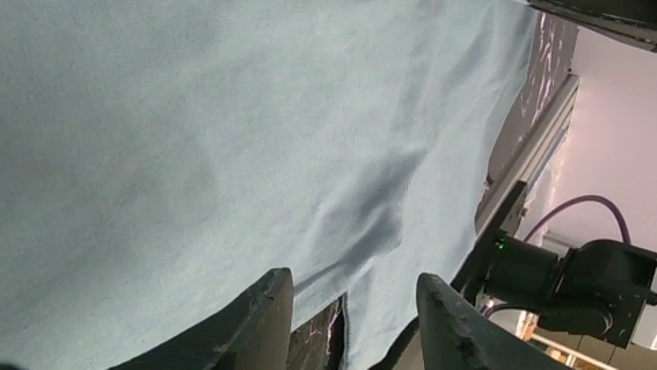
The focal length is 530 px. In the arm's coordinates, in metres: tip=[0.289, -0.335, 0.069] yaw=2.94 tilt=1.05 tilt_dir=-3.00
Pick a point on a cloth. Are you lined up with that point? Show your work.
Cloth: at (176, 109)
Going straight down, the gripper lands at: (209, 224)
Gap right in the image ≈ -0.005 m
Gap up in the image ≈ 0.042 m
Image right, in the arm's axes = (cos(yaw), sin(yaw)) = (cos(2.94), sin(2.94)) = (-0.980, 0.200)
Image up, in the arm's axes = (-sin(yaw), cos(yaw)) = (-0.200, -0.980)
Move = gap right * image right + gap up * image up = -0.005 * (-0.980, 0.200) + 0.042 * (-0.200, -0.980) = (-0.004, -0.042) m
New position = tip + move = (0.289, -0.335) + (-0.004, -0.042) = (0.285, -0.377) m
Distance to move = sqrt((-0.004)^2 + (-0.042)^2) = 0.042 m
Lined up (within 0.02 m)? 0.042 >= 0.02, so no
